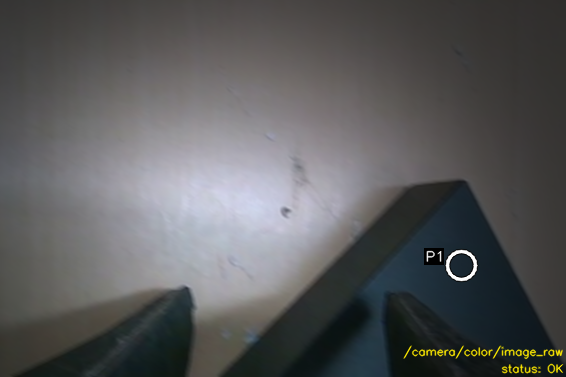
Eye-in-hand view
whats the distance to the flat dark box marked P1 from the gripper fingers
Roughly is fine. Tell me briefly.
About 7 cm from the flat dark box marked P1.

